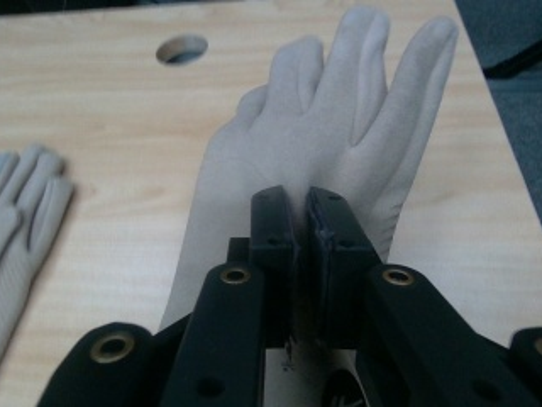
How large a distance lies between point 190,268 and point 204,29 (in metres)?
0.295

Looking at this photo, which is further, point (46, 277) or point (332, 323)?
point (46, 277)

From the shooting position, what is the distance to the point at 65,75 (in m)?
0.336

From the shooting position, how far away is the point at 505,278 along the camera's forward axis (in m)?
0.193

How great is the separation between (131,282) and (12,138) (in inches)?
7.23

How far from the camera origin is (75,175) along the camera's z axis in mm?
261

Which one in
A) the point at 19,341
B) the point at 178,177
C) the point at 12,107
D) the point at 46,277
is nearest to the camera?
the point at 19,341

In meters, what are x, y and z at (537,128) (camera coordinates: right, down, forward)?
(0.757, -0.215, 1.065)

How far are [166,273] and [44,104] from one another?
0.215 metres

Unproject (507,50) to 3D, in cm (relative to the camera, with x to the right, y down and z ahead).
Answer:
(79.6, -51.8, 126.1)

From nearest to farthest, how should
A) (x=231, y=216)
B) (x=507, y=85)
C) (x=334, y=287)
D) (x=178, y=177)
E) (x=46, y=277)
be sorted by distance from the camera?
(x=334, y=287)
(x=231, y=216)
(x=46, y=277)
(x=178, y=177)
(x=507, y=85)

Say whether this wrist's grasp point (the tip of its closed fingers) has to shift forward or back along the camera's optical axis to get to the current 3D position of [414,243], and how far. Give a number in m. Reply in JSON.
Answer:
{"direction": "forward", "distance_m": 0.096}

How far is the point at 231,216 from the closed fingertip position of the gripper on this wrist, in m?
0.040

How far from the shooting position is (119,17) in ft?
1.278

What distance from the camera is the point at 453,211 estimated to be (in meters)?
0.218

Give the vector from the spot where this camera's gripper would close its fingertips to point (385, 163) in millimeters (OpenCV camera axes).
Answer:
(37, -21, 24)

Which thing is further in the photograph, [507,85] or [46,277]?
[507,85]

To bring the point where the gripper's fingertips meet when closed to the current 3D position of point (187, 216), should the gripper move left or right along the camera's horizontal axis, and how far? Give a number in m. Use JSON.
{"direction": "left", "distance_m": 0.058}

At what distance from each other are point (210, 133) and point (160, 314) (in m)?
0.137

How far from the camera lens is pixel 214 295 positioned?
6.6 cm

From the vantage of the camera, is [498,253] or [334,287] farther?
[498,253]

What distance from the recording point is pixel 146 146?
271mm

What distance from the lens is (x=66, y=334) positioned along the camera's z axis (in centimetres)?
19.4

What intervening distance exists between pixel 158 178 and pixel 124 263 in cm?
6.4

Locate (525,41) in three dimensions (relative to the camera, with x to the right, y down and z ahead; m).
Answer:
(0.871, -0.554, 1.280)

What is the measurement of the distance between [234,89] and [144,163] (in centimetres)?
9.7

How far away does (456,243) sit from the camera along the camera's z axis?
207 millimetres
